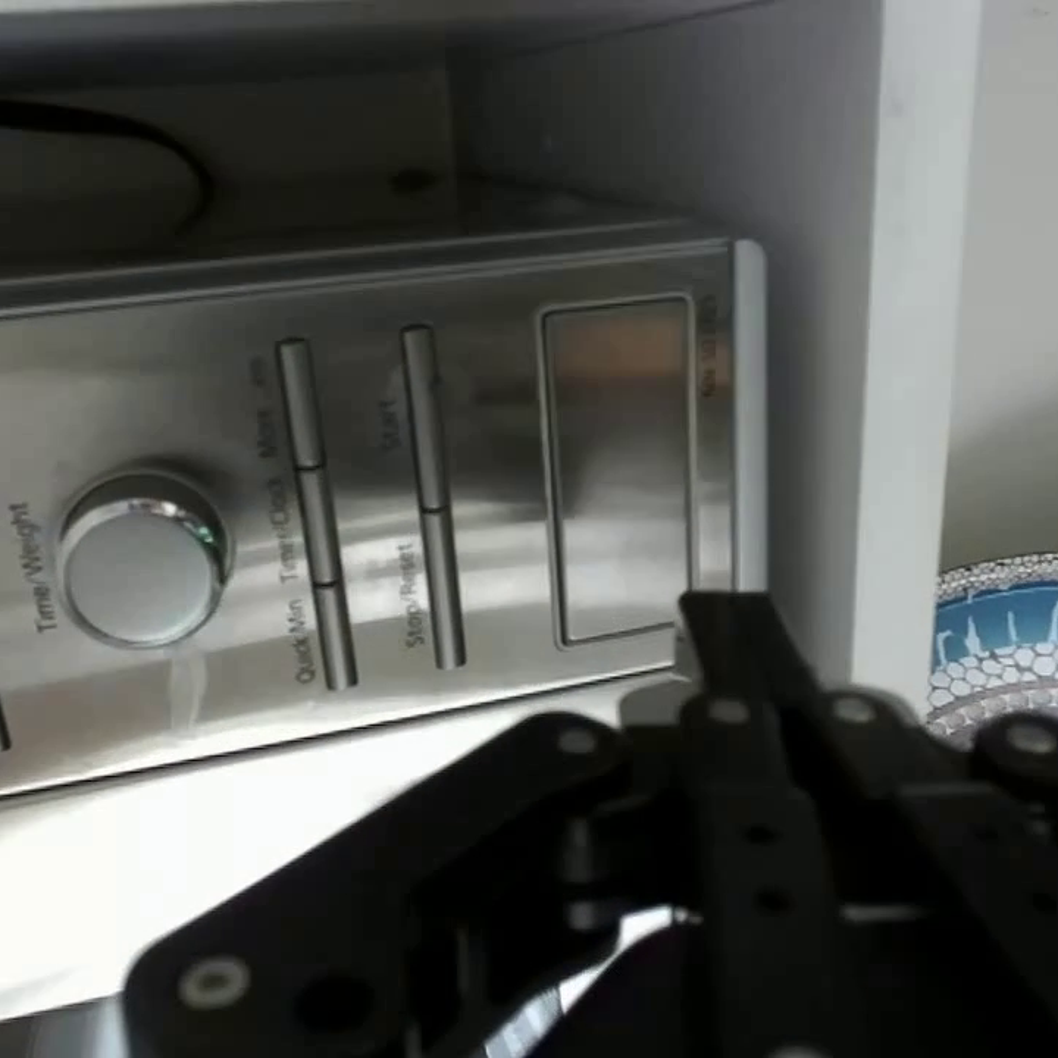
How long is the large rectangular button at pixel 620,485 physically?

0.07 m

